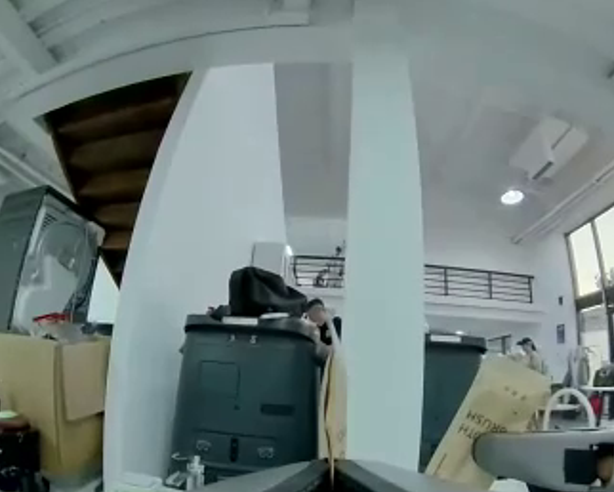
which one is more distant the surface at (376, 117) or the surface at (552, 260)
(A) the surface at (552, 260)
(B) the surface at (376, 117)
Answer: A
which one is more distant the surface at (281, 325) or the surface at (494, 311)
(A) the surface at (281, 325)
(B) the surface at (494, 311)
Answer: B
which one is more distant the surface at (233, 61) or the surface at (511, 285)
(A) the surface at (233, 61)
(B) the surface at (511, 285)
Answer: B
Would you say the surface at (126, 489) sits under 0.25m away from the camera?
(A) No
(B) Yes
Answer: A
